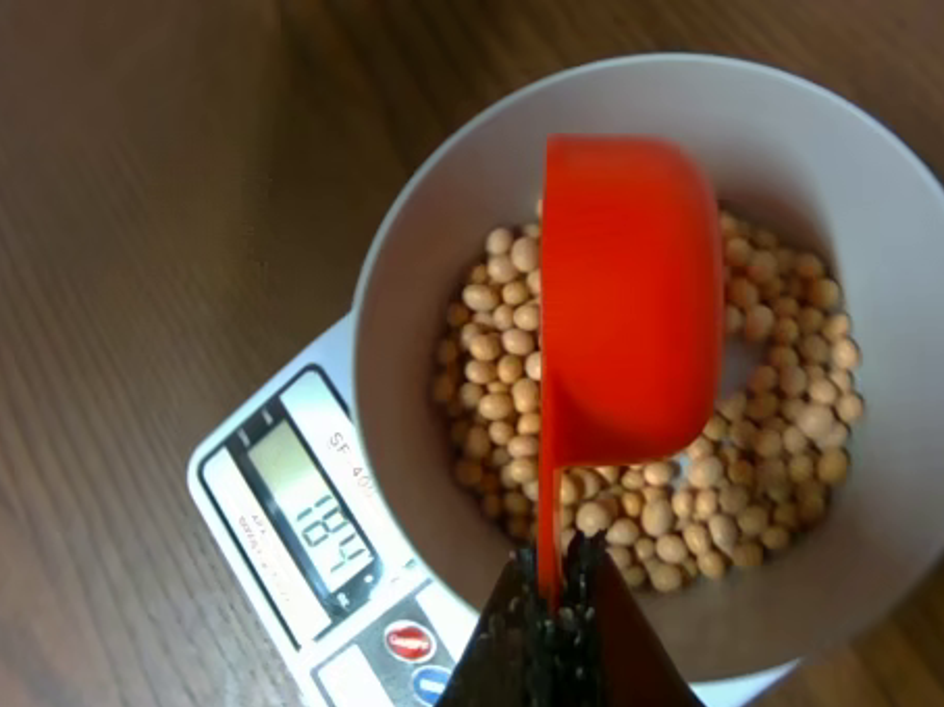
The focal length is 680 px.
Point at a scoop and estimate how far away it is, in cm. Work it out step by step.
Pixel: (633, 240)
Edges: (541, 369), (718, 372)
Span in pixels = sqrt((718 - 541)^2 + (372 - 369)^2) = 177 px
Physical span: about 3.0 cm
Depth = focal length * physical span / span in pixels = 680 * 3.0 / 177 = 11.5 cm
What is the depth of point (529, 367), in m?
0.158
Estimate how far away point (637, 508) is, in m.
0.154
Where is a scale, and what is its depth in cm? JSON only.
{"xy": [369, 624], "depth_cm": 19.4}
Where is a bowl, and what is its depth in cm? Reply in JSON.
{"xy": [807, 165], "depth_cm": 14.4}
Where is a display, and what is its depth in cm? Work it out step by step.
Pixel: (327, 533)
Edges: (267, 435), (352, 575)
Span in pixels = sqrt((352 - 267)^2 + (575 - 435)^2) = 164 px
Physical span: about 5.1 cm
Depth = focal length * physical span / span in pixels = 680 * 5.1 / 164 = 21.1 cm
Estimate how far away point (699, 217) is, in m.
0.110
